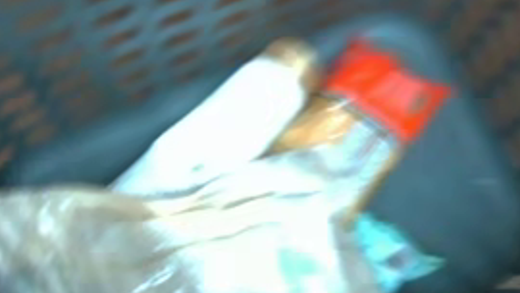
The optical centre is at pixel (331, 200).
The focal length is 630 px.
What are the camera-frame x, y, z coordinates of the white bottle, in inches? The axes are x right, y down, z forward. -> (-2.6, -1.9, 16.6)
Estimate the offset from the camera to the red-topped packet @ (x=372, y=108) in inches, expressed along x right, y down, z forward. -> (1.1, -2.5, 17.3)
